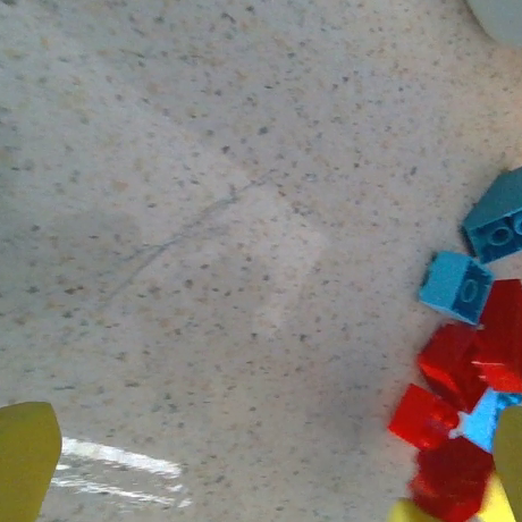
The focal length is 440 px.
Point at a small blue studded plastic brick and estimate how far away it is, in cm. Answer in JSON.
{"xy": [456, 287], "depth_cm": 23.5}
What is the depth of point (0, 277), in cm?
13.6
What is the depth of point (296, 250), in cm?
19.9
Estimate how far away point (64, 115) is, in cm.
13.7
